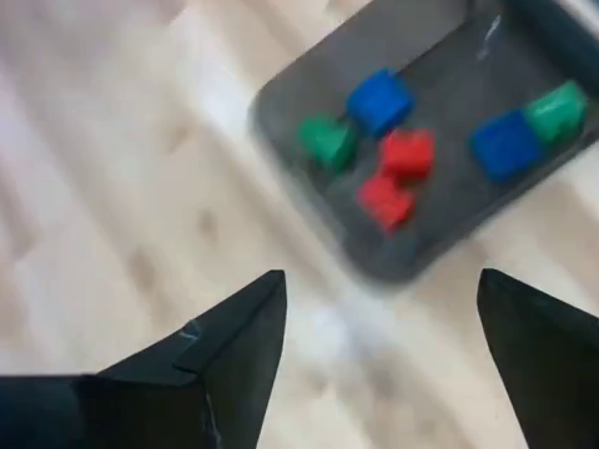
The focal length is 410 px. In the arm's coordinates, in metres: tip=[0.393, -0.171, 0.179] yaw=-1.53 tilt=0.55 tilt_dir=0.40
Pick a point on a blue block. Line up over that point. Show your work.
Blue block: pixel (378, 100)
Where the gripper would land: (424, 287)
Offset right in the picture ≈ -0.027 m
Offset up in the picture ≈ 0.128 m
Picture right, in the arm's axes = (cos(yaw), sin(yaw)) = (cos(-1.53), sin(-1.53)) = (0.041, -0.999)
Picture up, in the arm's axes = (-sin(yaw), cos(yaw)) = (0.999, 0.041)
Move = offset right · picture right + offset up · picture up = -0.027 · (0.041, -0.999) + 0.128 · (0.999, 0.041) = (0.127, 0.032) m
Target = tip + move = (0.393, -0.171) + (0.127, 0.032) = (0.520, -0.139) m
Length of the move = √(0.127² + 0.032²) = 0.131 m
Lined up already (within 0.02 m)? 0.131 ≥ 0.02, so no
